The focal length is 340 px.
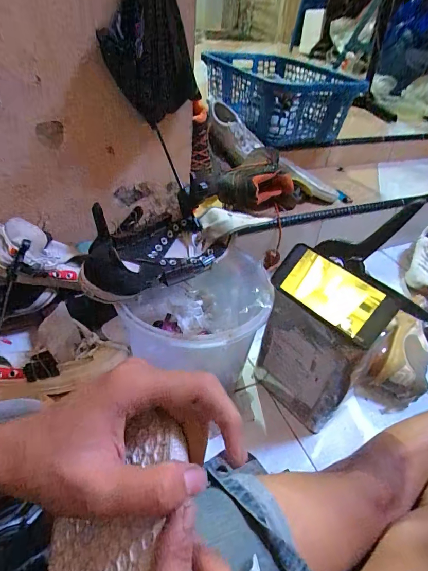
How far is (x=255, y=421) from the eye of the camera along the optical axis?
1.994 feet

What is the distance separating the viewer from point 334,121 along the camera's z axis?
1.030 m

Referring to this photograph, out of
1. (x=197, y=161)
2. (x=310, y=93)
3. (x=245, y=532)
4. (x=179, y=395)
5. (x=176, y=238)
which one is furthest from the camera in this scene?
(x=310, y=93)

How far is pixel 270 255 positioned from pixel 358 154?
637 millimetres

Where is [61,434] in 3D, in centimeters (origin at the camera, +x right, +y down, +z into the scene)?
(-7.8, 7.7, 17.4)

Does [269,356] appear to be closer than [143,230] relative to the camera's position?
No

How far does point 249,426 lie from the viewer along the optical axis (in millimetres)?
602

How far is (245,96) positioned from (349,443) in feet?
3.641

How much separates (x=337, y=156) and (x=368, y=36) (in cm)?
143.9

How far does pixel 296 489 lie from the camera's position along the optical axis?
1.370 ft

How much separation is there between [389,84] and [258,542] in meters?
1.998

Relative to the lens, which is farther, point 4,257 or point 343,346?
point 4,257

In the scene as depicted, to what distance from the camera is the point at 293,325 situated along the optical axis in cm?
53.7

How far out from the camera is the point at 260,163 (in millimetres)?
800

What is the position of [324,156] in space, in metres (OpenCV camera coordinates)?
(0.371, -0.431, 1.137)

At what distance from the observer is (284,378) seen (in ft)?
2.008

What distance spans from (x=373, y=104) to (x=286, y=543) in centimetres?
168.0

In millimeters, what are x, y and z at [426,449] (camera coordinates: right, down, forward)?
(305, 235, 487)

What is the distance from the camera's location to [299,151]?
1.085 meters

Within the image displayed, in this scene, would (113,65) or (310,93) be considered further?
(310,93)

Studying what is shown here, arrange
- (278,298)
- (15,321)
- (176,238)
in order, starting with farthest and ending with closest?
(15,321) > (176,238) > (278,298)

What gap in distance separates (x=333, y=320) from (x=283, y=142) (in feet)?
2.459

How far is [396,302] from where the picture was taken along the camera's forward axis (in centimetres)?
44.0
